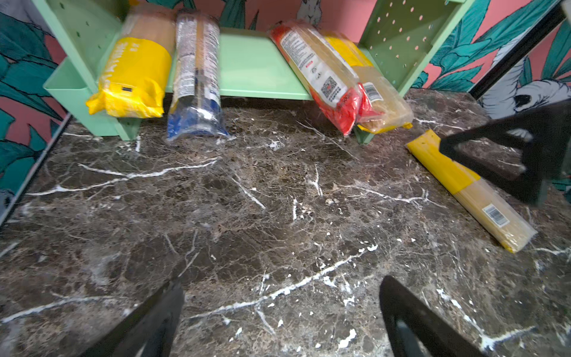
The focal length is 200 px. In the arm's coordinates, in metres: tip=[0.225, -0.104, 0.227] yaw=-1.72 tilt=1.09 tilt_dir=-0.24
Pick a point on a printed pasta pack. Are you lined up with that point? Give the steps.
Printed pasta pack: at (326, 75)
Spot straight below the gripper: (251, 312)
Offset right in the picture: about 0.083 m
Offset up in the picture: about 0.270 m
Picture right, in the arm's axes = (cos(yaw), sin(yaw)) = (cos(-1.72), sin(-1.72)) = (-0.149, -0.989)
Picture up, in the arm's axes = (-sin(yaw), cos(yaw)) = (0.989, -0.149)
Move = offset right * picture right + offset up * picture up = 0.083 * (-0.149, -0.989) + 0.270 * (0.989, -0.149) = (0.255, -0.122) m
Target = tip + move = (0.225, -0.104) + (0.255, -0.122) = (0.480, -0.226) m
Distance to move = sqrt(0.255^2 + (-0.122)^2) = 0.283 m
Lined up (within 0.02 m)? 0.283 >= 0.02, so no
